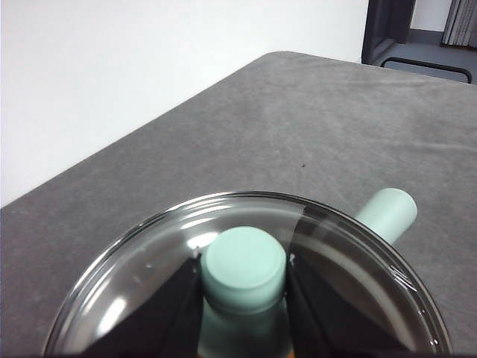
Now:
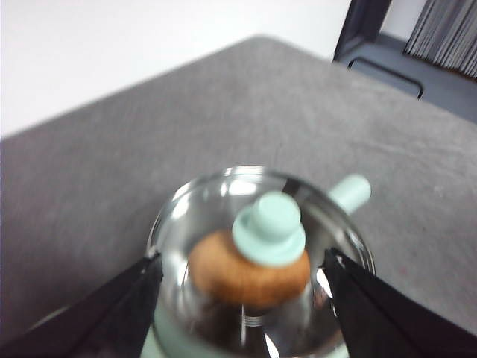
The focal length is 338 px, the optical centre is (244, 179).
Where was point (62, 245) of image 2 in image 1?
[46, 327]
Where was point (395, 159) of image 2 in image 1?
[452, 158]
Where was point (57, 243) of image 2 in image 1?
[41, 326]
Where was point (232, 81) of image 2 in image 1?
[243, 105]
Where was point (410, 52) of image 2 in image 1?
[448, 43]
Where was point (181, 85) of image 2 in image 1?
[187, 120]
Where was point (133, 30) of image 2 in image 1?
[126, 72]
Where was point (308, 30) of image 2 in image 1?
[325, 39]
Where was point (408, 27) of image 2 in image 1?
[439, 18]
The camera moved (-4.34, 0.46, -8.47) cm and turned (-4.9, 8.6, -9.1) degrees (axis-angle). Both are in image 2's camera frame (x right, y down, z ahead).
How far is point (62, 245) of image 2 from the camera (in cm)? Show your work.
In image 1: (46, 327)
Lens distortion: small
With the camera's turn undone = (46, 327) rotated by (4.9, -8.6, 9.1) degrees = (-43, 269)
Disparity in x = -43 - 62 = -105 px
Pixels from centre = -43 - 244 = -287 px
Depth = (focal length · move right - pixels from centre · move ahead) / disparity = (338 · (-4.34) - (-287) · (-8.47)) / (-105) = (-1466.92 - 2430.89) / (-105) = -3897.81 / (-105) = 37.1 cm
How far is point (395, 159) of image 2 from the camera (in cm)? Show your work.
In image 1: (452, 158)
Lens distortion: small
With the camera's turn undone = (452, 158) rotated by (4.9, -8.6, 9.1) degrees = (391, 159)
Disparity in x = 391 - 395 = -4 px, too small to triangulate
Depth ≈ 57.8 cm
